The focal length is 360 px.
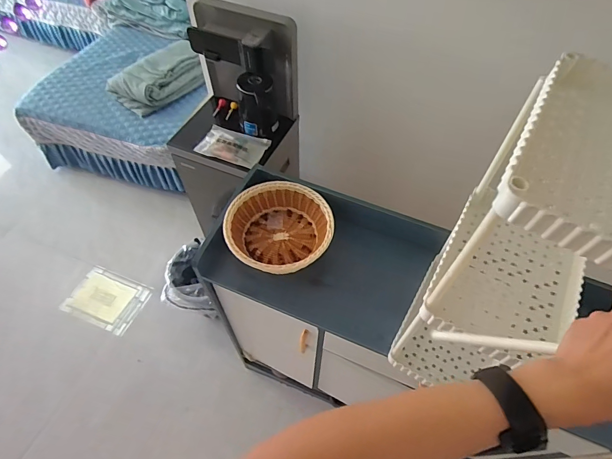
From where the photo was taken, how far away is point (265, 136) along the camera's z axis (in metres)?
1.20

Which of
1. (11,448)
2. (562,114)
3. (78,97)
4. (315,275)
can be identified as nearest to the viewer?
(562,114)

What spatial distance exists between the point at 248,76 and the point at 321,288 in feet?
2.34

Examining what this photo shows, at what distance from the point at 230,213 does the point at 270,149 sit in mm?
428

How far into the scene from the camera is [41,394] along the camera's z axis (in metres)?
1.55

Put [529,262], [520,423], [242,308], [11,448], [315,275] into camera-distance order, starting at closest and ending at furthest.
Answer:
[520,423] < [529,262] < [315,275] < [242,308] < [11,448]

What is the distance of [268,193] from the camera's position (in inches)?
35.70

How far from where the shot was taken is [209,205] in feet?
5.43

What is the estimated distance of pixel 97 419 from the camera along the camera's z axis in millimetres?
1516

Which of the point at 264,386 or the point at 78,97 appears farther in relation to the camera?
the point at 78,97

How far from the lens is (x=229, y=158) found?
1.13m

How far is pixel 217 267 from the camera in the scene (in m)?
0.85

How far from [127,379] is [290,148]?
120.9 cm

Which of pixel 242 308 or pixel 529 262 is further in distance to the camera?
pixel 242 308

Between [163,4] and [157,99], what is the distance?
84.5 cm

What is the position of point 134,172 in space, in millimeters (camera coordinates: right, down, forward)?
(-952, -319, 2066)

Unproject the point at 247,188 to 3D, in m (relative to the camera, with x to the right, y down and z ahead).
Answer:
(-0.138, -0.100, 0.880)

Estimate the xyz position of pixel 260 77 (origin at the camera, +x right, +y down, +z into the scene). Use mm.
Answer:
(-138, -468, 1118)

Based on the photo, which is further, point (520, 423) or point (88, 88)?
point (88, 88)

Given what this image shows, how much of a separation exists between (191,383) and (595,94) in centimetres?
154.8

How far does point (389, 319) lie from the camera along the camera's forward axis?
0.82 m

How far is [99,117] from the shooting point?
1.96 meters

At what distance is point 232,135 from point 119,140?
3.519 feet
